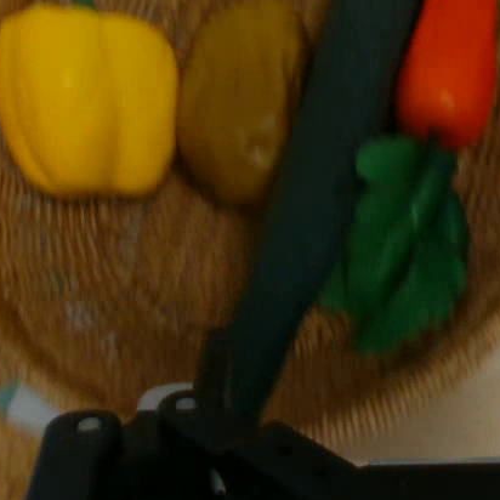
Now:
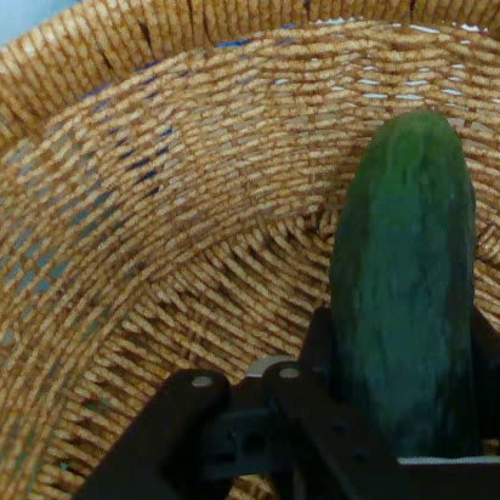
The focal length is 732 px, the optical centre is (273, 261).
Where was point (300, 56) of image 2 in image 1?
out of view
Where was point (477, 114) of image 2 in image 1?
out of view
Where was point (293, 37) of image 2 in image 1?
out of view
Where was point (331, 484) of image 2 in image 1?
on the gripper
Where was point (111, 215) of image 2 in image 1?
out of view
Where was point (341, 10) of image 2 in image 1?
out of view
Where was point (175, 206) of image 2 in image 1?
out of view
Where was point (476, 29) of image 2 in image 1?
out of view
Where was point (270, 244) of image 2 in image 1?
out of view
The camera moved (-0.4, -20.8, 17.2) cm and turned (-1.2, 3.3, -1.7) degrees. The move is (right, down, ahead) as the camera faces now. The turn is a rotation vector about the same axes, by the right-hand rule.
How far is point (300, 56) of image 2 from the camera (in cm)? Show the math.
In image 1: out of view, so can't triangulate
Depth by eye ≈ 20.0 cm
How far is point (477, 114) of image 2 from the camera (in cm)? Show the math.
In image 1: out of view, so can't triangulate
Depth by eye ≈ 20.6 cm
